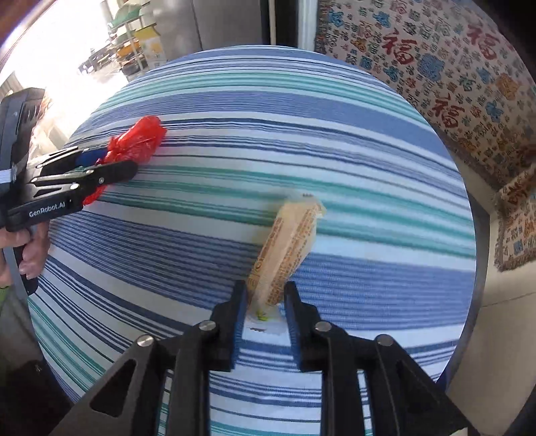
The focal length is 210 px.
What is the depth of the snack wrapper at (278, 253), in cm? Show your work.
Real size: about 2.8 cm
Endpoints: (262, 246), (300, 263)
Size in pixels = sqrt((300 - 262)^2 + (263 - 246)^2) = 42 px
Distance = focal length * real size / size in pixels = 210 * 2.8 / 42 = 14.0 cm
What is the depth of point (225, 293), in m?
0.15
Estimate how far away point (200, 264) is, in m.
0.16
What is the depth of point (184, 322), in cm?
14.0
